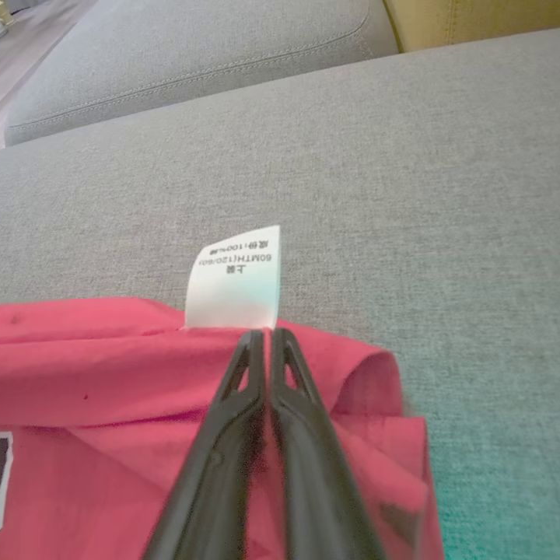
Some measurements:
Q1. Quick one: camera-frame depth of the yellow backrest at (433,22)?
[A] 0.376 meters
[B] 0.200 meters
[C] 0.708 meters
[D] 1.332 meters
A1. [A]

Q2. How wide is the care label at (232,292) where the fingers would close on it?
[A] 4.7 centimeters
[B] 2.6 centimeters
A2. [B]

